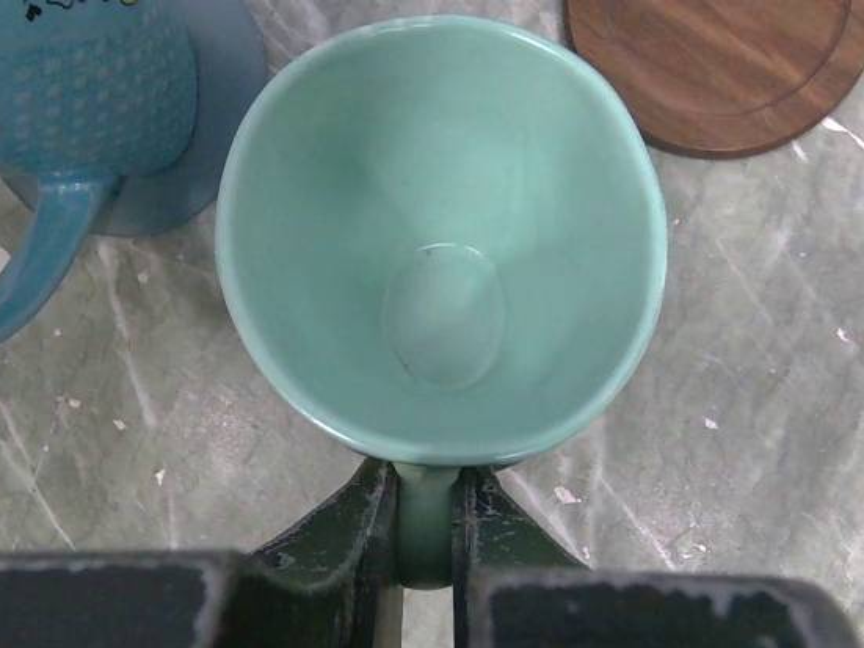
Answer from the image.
### How much is the width of the teal cup at (x=441, y=218) (m)? Digits only.
0.086

### what is distance of the brown coaster at (x=717, y=77) to the camera
Give it in m. Digits only.
0.174

